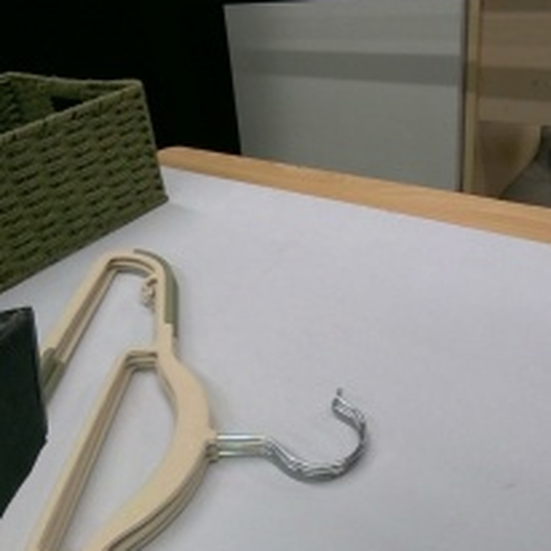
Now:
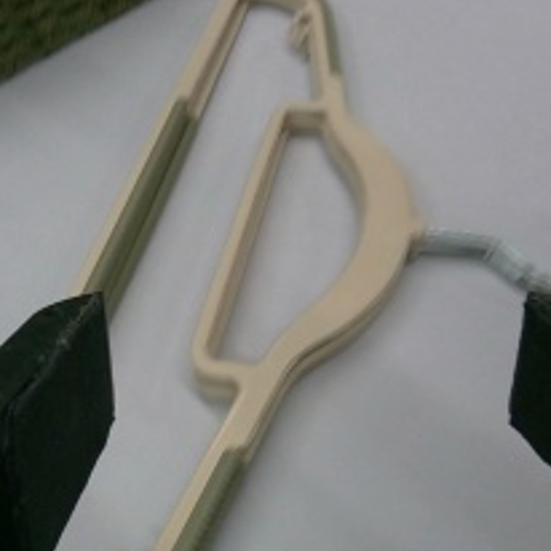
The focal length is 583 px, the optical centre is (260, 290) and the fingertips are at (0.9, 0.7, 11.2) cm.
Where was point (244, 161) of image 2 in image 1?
[95, 394]
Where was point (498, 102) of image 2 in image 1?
[288, 335]
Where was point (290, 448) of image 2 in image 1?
out of view
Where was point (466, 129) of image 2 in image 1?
[263, 357]
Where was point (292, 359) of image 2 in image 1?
[105, 547]
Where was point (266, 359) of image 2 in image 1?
[84, 550]
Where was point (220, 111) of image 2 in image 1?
[84, 355]
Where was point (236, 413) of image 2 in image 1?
out of view
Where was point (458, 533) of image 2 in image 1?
out of view
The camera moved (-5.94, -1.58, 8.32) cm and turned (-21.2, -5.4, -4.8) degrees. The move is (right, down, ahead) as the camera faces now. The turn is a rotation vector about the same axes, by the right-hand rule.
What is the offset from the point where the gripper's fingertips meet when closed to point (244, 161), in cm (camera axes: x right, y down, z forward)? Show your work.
Match in image 1: (95, 394)
Lens distortion: small
With the camera's turn undone = (95, 394) rotated by (21.2, 5.4, 4.8) degrees = (154, 164)
Parallax in x = 154 - 244 = -90 px
Pixels from centre = 154 - 260 = -106 px
Depth = (focal length * move right - pixels from centre * move ahead) / parallax = (583 * (-5.94) - (-106) * 8.32) / (-90) = (-3463.02 - (-881.92)) / (-90) = -2581.1 / (-90) = 28.7 cm
Right of the camera = (x - centre x) * depth / focal length = (244 - 260) * 28.7 / 583 = -0.8 cm
Down from the camera = (y - centre y) * depth / focal length = (161 - 290) * 28.7 / 583 = -6.4 cm
From the fingertips = (right, down, depth) - fingertips = (-0.8, -6.4, 28.7) - (0.9, 0.7, 11.2) = (-1.7, -7.1, 17.5) cm
Would the fingertips close on that exact spot? no
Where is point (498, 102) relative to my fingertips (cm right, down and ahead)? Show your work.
Match in image 1: (288, 335)
Lens distortion: small
With the camera's turn undone = (288, 335) rotated by (21.2, 5.4, 4.8) degrees = (352, 118)
Parallax in x = 352 - 498 = -146 px
Pixels from centre = 352 - 260 = 92 px
Depth = (focal length * move right - pixels from centre * move ahead) / parallax = (583 * (-5.94) - 92 * 8.32) / (-146) = (-3463.02 - 765.44) / (-146) = -4228.46 / (-146) = 29.0 cm
Right of the camera = (x - centre x) * depth / focal length = (498 - 260) * 29.0 / 583 = 11.8 cm
Down from the camera = (y - centre y) * depth / focal length = (102 - 290) * 29.0 / 583 = -9.4 cm
From the fingertips = (right, down, depth) - fingertips = (11.8, -9.4, 29.0) - (0.9, 0.7, 11.2) = (10.9, -10.1, 17.8) cm
Would the fingertips close on that exact spot? no
